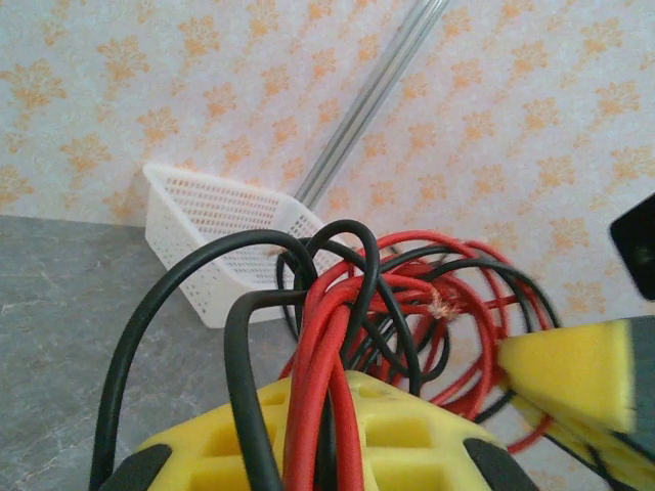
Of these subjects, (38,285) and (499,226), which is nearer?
(38,285)

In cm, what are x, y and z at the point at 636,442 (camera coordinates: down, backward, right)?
(5.5, -11.1, 8.7)

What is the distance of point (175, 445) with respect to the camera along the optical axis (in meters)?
0.06

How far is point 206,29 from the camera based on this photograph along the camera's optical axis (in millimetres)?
490

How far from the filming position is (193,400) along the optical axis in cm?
40.3

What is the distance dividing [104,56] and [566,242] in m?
0.65

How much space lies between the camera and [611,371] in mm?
120

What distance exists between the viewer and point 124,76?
1.519ft

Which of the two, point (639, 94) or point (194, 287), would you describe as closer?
point (194, 287)

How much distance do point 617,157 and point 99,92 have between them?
0.67 metres

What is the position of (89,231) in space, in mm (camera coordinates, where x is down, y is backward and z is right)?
(-20, -529, -309)

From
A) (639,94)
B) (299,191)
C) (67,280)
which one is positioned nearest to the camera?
(67,280)

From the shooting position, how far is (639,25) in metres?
0.55

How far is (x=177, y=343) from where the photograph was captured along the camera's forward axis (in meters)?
0.45

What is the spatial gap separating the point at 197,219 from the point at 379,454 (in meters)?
0.63

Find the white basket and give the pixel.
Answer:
(220, 230)

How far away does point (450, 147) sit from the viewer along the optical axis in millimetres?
682

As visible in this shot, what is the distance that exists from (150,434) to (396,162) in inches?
22.72
